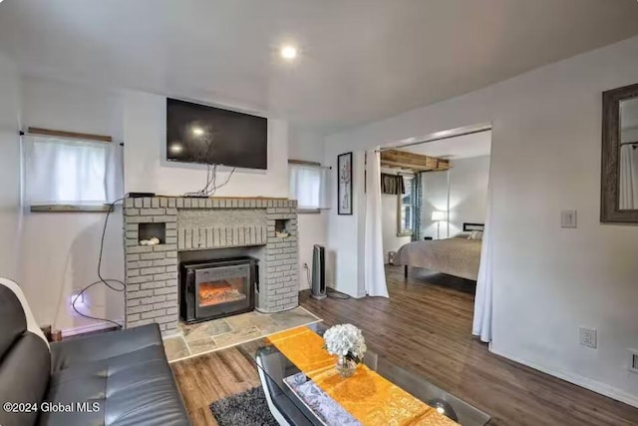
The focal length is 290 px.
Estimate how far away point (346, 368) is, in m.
1.544
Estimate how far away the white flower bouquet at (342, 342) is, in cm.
150.7
